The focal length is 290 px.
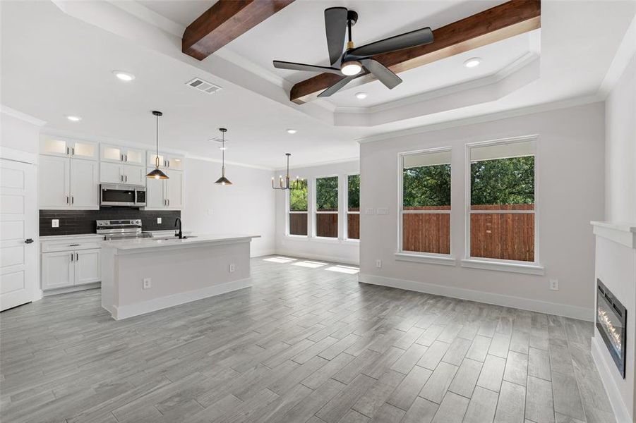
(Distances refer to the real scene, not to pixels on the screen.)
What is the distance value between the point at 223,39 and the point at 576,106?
13.7ft

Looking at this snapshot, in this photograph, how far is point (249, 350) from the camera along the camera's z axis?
109 inches

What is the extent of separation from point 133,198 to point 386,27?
5.46 m

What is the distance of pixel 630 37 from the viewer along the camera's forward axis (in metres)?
2.25

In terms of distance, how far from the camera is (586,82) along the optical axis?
311 cm

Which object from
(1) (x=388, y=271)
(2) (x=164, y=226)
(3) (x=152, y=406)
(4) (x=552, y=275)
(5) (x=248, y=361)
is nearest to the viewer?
(3) (x=152, y=406)

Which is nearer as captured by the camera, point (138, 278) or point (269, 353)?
point (269, 353)

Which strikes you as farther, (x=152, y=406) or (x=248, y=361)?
(x=248, y=361)

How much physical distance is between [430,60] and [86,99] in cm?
397

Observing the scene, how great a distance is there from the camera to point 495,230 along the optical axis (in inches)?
169

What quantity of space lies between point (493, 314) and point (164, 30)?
15.6 ft

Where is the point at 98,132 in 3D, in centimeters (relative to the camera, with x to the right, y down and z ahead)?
(-372, -135, 493)

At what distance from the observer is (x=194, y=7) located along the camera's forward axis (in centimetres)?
238

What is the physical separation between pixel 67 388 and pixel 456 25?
4.32 metres

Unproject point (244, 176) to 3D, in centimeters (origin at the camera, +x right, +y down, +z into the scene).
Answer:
(-211, -101, 838)

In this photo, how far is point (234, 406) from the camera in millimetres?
1984

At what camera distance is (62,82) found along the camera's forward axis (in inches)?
120

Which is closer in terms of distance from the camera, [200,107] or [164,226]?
[200,107]

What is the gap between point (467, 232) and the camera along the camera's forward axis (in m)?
4.43

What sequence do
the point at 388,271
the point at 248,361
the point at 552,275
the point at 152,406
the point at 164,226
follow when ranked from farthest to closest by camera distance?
the point at 164,226
the point at 388,271
the point at 552,275
the point at 248,361
the point at 152,406

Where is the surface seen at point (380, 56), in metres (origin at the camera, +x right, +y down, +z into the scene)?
(0.66, -1.63, 3.07)

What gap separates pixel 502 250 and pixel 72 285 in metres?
6.80

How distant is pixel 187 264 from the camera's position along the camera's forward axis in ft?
14.1
